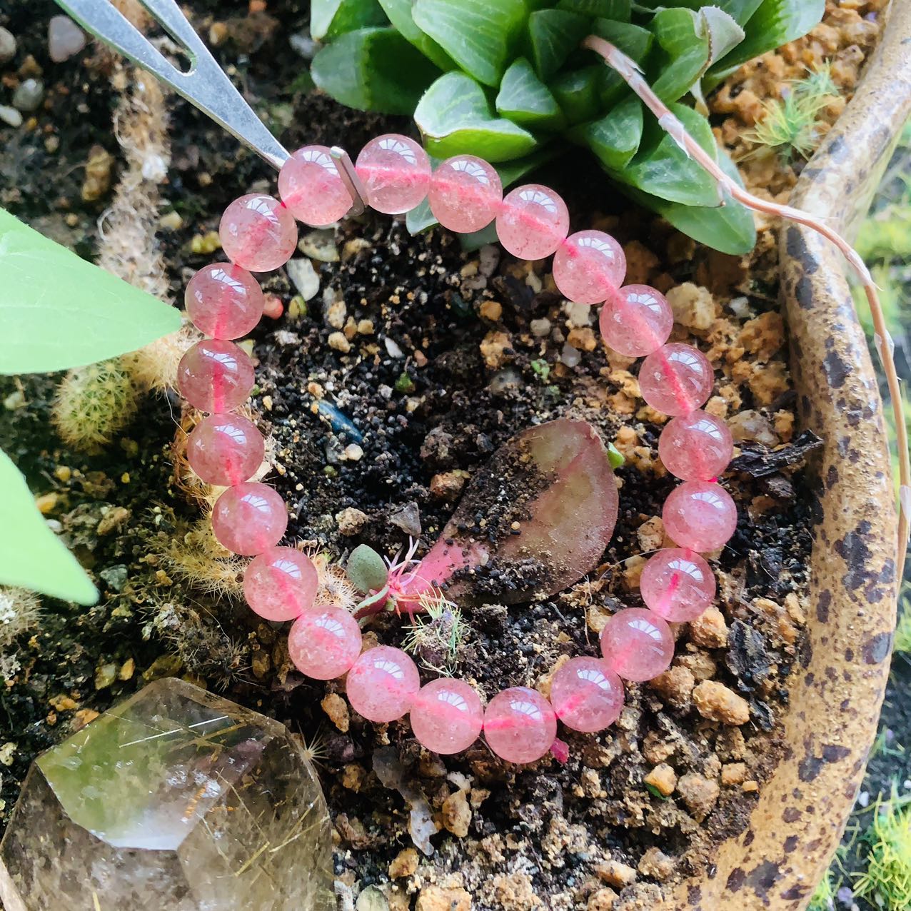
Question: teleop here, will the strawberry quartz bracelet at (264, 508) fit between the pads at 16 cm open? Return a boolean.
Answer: True

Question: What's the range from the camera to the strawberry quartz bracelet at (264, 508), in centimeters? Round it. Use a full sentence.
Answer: Along the camera's viewing axis, the strawberry quartz bracelet at (264, 508) is 13 cm out.

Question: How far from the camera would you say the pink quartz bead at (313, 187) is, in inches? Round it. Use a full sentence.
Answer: The distance between the lens and the pink quartz bead at (313, 187) is 5 in.

